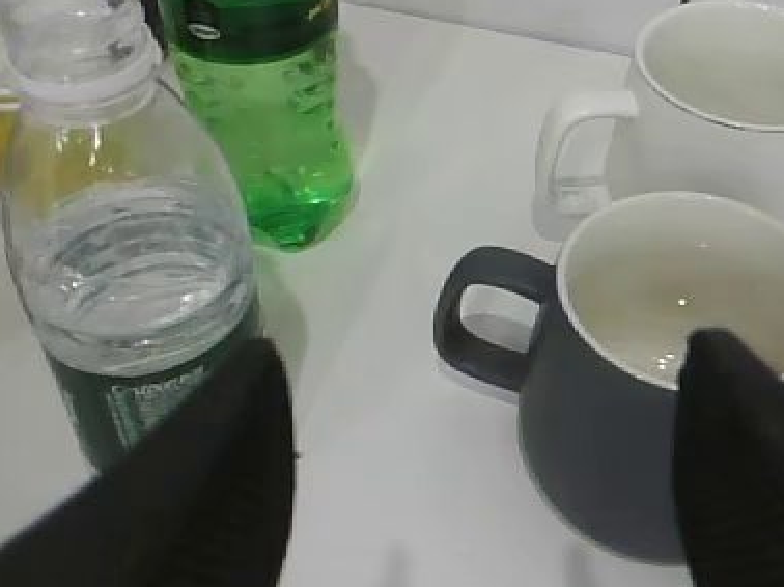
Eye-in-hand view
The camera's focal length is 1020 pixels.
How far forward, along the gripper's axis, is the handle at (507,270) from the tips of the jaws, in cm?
~16.5 cm

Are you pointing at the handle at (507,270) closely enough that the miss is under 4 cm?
no

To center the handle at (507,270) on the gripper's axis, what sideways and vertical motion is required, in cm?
0.8 cm right, then 6.9 cm down

